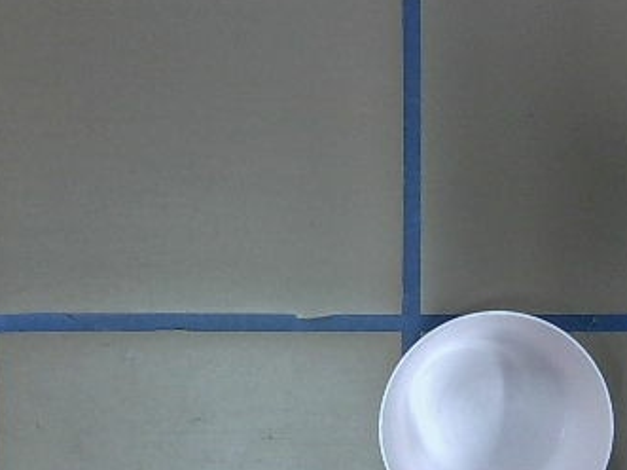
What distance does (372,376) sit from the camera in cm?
48.6

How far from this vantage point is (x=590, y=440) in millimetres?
439

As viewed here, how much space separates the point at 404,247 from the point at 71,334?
193mm

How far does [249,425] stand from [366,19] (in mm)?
233

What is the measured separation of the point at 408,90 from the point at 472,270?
105 millimetres

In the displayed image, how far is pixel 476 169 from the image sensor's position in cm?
48.3

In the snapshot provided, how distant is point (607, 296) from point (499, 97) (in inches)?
4.91

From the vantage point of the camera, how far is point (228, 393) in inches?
19.53

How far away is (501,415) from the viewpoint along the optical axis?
0.474m

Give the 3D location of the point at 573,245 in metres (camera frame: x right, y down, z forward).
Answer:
(0.143, 0.005, 0.475)

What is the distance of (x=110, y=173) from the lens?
1.668 ft

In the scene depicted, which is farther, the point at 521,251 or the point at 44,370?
the point at 44,370

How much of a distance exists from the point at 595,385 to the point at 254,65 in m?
0.252

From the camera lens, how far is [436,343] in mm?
462

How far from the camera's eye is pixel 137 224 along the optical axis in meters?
0.506

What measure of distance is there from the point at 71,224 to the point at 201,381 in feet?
0.371

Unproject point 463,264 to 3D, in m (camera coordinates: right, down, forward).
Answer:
(0.083, 0.016, 0.482)

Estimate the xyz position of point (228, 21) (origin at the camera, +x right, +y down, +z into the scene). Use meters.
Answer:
(-0.045, -0.115, 0.503)

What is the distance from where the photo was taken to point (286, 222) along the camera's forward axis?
0.495 meters

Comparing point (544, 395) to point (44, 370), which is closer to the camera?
point (544, 395)
